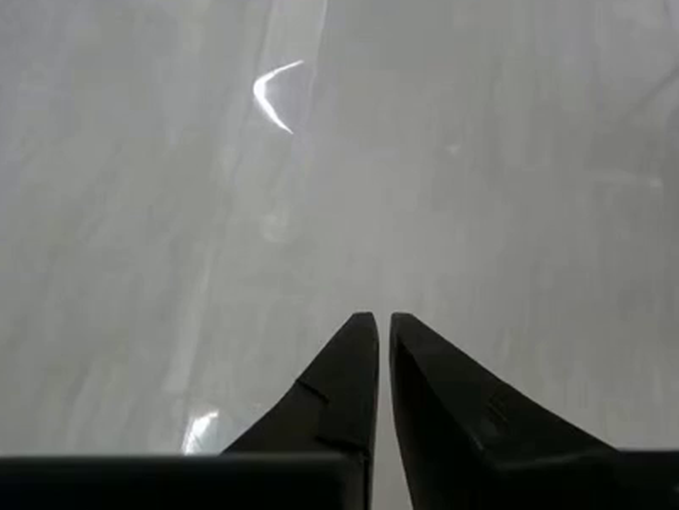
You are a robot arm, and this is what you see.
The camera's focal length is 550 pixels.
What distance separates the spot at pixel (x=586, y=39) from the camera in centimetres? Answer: 22.1 centimetres
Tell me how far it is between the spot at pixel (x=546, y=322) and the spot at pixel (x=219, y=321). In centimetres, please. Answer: 10.1 centimetres
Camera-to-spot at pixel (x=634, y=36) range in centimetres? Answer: 22.5 centimetres
